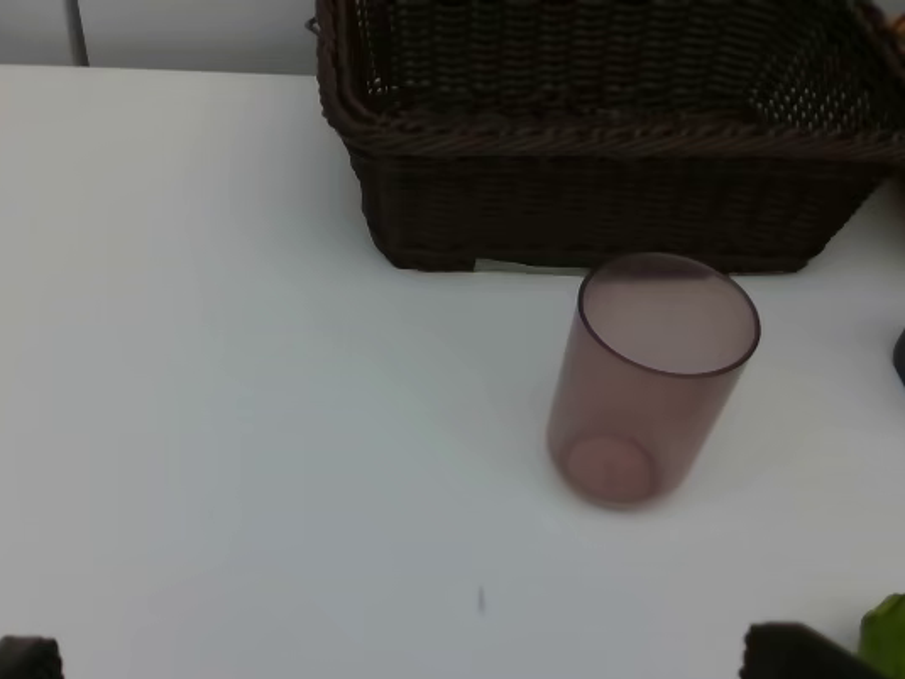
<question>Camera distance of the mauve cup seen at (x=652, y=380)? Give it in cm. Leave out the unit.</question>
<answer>37.6</answer>
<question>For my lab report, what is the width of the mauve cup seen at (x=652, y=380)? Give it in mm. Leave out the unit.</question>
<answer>66</answer>
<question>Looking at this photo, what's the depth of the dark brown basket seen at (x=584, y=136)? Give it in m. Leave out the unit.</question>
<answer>0.457</answer>
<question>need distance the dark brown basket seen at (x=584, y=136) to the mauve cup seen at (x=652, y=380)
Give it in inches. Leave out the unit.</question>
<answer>5.4</answer>
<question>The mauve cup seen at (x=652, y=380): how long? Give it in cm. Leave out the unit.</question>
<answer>10.6</answer>
